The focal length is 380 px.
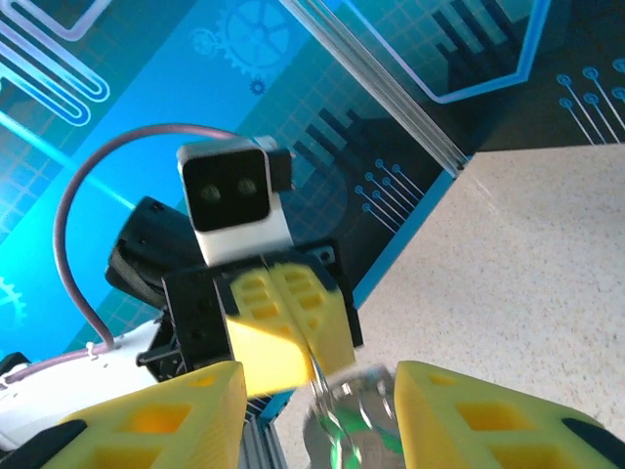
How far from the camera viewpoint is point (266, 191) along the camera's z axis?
0.20m

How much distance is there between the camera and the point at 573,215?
0.52 m

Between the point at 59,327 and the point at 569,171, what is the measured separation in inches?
35.95

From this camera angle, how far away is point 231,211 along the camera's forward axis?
0.651 ft

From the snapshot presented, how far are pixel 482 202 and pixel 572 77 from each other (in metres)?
0.24

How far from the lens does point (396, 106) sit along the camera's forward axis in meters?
0.80

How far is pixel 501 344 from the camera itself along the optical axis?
0.48 m

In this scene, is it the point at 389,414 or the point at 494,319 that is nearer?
the point at 389,414

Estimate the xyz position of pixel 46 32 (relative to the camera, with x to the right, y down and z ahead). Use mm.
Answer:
(-443, -340, 627)

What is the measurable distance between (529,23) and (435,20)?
0.480ft

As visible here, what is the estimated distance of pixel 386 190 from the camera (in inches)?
33.69

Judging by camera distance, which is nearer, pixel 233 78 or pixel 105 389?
pixel 105 389

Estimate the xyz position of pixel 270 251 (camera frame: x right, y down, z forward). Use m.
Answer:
(-0.024, 0.007, 0.214)

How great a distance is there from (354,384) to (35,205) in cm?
73.4

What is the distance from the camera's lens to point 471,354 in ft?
1.67

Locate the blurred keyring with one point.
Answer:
(337, 410)

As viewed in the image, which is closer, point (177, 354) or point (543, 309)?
point (177, 354)

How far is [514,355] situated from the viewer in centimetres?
46.1
